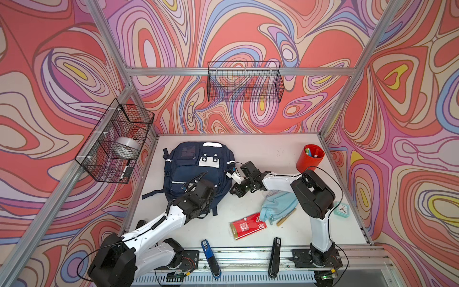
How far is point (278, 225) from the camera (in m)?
0.84
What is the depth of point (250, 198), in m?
0.93
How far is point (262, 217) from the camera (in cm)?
82.1
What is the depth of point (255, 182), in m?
0.76
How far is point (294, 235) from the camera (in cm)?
81.8
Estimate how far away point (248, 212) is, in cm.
88.3
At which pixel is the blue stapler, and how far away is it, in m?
(205, 244), 0.752 m
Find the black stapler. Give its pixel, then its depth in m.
(275, 251), 0.744 m
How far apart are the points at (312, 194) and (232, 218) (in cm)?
46.2
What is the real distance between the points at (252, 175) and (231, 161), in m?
0.25
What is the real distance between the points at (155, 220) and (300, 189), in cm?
43.8
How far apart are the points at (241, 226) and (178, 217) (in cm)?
38.7
